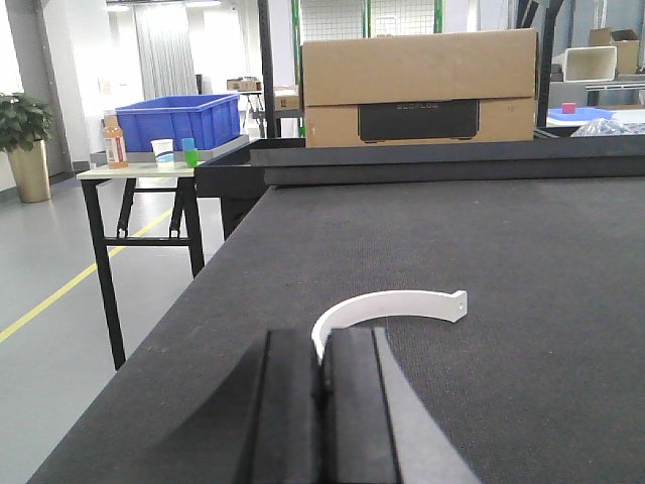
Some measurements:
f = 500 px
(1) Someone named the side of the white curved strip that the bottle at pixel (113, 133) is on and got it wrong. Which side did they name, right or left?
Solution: right
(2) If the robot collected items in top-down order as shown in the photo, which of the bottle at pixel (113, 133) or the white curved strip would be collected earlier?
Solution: the bottle
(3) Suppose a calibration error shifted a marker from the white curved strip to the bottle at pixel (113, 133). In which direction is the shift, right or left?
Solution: left
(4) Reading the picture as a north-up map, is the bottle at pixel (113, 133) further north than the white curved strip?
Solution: yes
